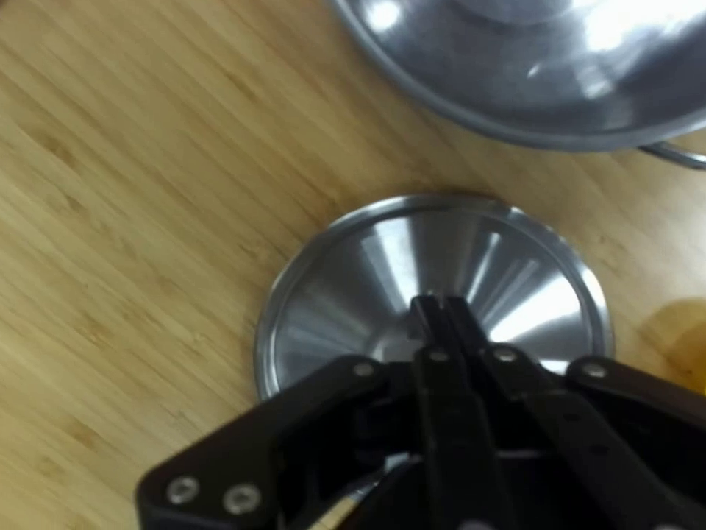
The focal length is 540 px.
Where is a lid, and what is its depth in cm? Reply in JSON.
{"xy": [326, 295], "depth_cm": 17.9}
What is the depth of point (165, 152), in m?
0.170
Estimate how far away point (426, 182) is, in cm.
16.9
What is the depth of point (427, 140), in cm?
16.4
